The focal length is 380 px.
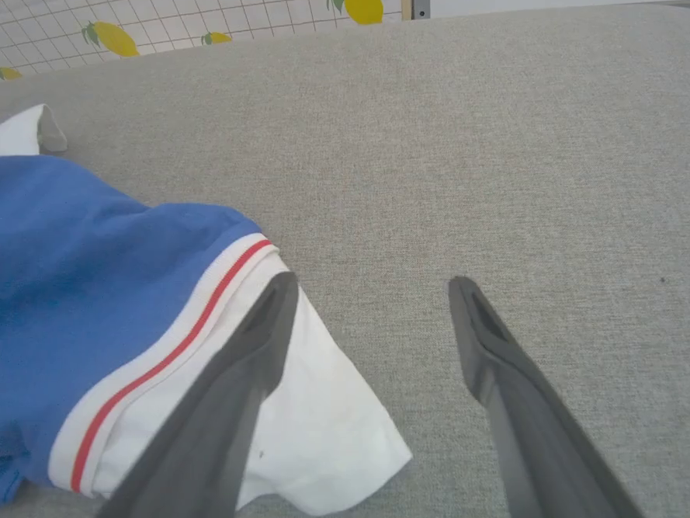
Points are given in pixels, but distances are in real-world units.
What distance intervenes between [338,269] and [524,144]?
0.144 meters

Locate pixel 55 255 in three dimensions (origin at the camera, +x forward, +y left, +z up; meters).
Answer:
(0.160, 0.120, 0.001)

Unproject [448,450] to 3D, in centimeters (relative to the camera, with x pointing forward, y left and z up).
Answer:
(15.5, -4.2, -7.8)

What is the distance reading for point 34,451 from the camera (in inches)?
5.32

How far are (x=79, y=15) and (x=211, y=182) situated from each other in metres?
0.846

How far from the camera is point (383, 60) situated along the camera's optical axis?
314mm

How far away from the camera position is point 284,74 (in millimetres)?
319

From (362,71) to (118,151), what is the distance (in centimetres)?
19.6

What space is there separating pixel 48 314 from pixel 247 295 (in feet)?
0.273

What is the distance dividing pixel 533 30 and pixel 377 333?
30.8cm

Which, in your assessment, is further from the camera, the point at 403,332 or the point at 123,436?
the point at 403,332

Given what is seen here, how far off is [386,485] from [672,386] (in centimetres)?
12.7

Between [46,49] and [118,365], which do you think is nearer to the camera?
[118,365]

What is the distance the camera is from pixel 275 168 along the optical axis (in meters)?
0.250

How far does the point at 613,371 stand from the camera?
0.160 m

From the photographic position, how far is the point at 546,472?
58mm

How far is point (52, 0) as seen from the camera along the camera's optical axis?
0.758 m

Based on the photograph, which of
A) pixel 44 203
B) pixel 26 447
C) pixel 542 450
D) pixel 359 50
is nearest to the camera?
pixel 542 450

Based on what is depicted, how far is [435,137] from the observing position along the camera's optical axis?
249 mm

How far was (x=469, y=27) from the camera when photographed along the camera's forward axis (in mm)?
330

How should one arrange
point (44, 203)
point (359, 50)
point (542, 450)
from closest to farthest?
1. point (542, 450)
2. point (44, 203)
3. point (359, 50)

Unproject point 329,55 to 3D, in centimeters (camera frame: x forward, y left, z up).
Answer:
(32.9, 1.3, 17.8)

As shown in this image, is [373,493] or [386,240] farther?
[386,240]
